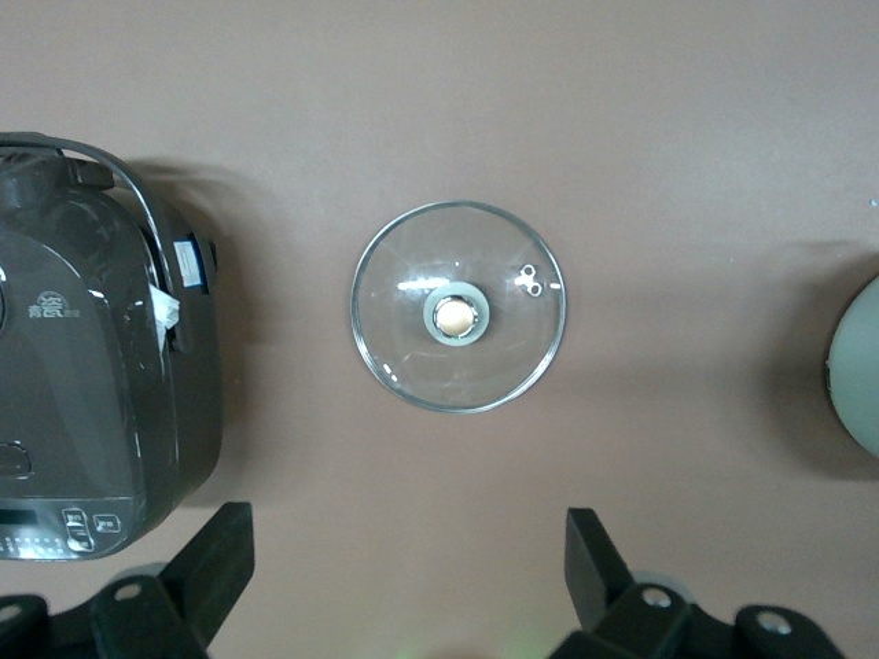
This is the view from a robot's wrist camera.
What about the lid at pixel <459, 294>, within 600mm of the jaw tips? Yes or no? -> yes
